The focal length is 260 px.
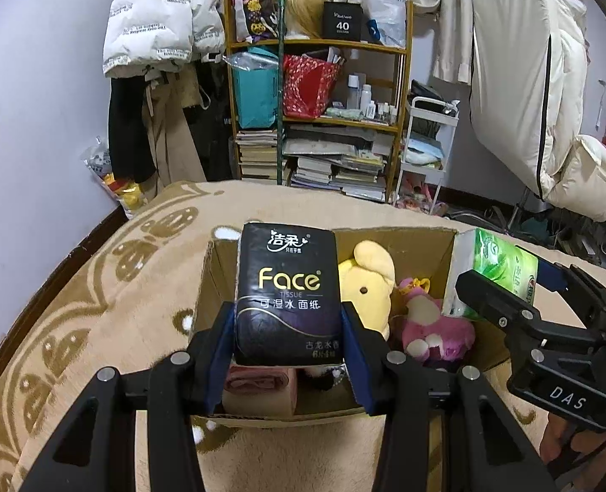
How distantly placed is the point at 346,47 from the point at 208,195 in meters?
0.789

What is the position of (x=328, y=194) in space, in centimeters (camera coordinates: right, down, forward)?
(5.2, -10.3, 51.0)

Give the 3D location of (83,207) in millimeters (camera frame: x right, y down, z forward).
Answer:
(-967, -169, 834)

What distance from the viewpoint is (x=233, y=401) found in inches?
5.80

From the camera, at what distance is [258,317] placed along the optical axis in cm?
9.9

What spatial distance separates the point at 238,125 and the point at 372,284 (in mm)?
983

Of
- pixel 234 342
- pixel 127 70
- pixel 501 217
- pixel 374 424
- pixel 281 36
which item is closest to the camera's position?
pixel 234 342

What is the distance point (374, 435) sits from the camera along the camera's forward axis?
19.1 centimetres

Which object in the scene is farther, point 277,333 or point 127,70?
point 127,70

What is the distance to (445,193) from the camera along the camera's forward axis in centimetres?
127.9

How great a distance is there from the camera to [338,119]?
3.051 feet

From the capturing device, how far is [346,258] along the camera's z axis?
0.242m

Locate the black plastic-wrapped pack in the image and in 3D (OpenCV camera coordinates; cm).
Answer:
[286,295], at (-0.7, 2.1, 10.6)

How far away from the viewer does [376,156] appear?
104.8cm

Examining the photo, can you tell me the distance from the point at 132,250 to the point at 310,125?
0.868m

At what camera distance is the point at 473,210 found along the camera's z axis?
1265mm

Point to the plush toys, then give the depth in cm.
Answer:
(375, 286), 22.2 cm

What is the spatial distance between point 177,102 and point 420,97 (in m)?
0.931

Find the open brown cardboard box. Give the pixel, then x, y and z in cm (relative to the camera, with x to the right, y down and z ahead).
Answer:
(417, 241), at (11.5, -0.4, 24.3)

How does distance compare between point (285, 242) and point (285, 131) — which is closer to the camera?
point (285, 242)
